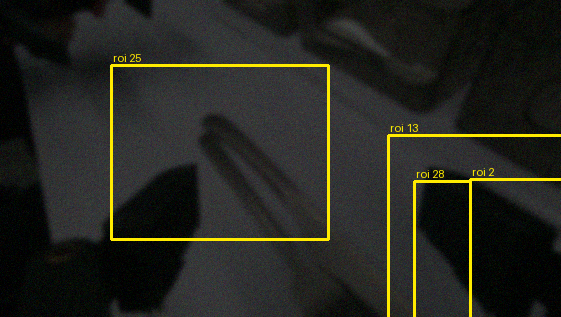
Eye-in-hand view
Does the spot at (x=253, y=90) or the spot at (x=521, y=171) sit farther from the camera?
The spot at (x=253, y=90)

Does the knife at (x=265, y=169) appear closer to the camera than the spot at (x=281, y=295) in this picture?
No

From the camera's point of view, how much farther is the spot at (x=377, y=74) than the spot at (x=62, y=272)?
17.5 centimeters

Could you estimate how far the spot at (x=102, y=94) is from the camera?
29.7 centimeters

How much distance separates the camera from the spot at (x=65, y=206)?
21.0 centimeters

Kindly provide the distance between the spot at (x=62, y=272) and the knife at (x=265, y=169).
15.1 centimeters

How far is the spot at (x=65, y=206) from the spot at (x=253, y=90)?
17.4 centimeters

